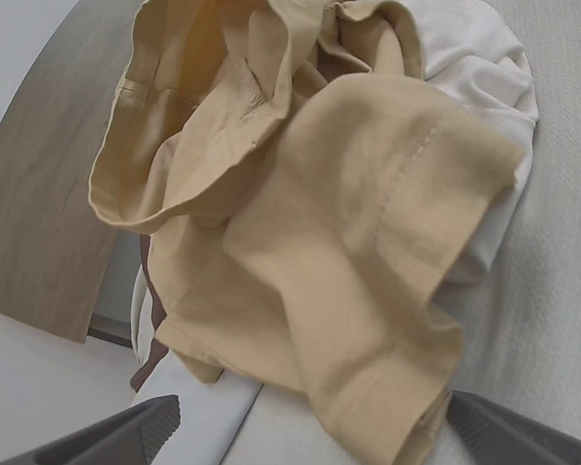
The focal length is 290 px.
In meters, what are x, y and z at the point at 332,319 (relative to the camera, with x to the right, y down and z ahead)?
(0.014, 0.028, 0.090)

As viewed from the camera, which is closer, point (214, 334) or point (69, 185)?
point (214, 334)

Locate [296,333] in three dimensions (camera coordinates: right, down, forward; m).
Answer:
(0.002, 0.035, 0.096)

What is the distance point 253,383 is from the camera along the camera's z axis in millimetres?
150

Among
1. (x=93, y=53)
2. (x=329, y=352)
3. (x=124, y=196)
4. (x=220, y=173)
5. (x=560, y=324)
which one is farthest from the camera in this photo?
(x=93, y=53)

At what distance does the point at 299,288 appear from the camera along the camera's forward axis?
0.329 feet

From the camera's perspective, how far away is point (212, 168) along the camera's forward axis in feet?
0.38

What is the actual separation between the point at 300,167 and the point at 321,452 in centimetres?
11.4

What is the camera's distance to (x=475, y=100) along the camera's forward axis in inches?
3.50

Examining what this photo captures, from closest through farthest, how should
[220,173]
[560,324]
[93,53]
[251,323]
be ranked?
[560,324] < [220,173] < [251,323] < [93,53]

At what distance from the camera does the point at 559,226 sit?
0.210 ft

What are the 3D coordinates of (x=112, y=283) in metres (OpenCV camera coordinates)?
(-0.458, 0.124, 0.667)

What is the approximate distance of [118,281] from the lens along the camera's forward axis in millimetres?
675

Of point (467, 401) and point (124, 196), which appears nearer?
point (467, 401)

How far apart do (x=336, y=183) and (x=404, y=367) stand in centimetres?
5.9

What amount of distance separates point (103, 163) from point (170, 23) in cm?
9.9

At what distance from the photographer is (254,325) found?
137 mm

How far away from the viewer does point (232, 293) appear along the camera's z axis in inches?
5.98

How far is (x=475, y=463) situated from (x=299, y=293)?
0.08 meters

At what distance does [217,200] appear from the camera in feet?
0.41

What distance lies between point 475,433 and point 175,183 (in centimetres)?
15.5

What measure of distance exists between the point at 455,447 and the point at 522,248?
0.06 m
